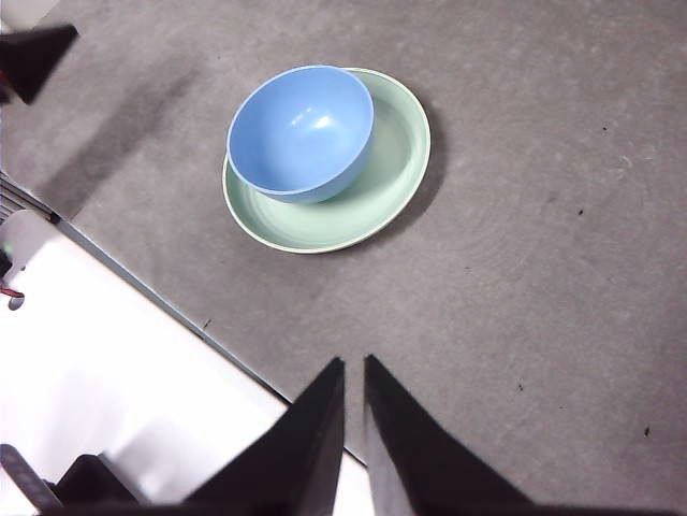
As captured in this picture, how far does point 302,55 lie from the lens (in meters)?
0.539

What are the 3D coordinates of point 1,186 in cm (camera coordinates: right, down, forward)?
(-41.7, -8.3, 57.8)

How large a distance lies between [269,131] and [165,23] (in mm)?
288

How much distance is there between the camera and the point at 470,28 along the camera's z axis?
49.2 centimetres

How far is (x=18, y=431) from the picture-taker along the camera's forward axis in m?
0.436

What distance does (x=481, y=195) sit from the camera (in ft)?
1.360

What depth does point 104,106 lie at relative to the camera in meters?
0.588

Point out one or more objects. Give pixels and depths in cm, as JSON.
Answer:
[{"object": "plate", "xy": [392, 171], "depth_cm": 44.3}, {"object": "bowl", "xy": [301, 131], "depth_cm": 47.3}]

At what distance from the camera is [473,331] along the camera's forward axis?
1.219 feet

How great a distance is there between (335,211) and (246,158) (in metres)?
0.093

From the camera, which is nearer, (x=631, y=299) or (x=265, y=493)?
(x=265, y=493)

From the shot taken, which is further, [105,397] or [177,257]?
[177,257]

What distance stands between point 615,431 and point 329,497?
298 mm

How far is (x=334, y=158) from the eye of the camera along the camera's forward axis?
0.459 meters

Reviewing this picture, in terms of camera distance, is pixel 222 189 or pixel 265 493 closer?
pixel 265 493

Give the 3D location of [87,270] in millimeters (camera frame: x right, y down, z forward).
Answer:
(-266, 14, 490)

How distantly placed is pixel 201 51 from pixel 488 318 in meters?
0.462

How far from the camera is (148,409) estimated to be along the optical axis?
412mm
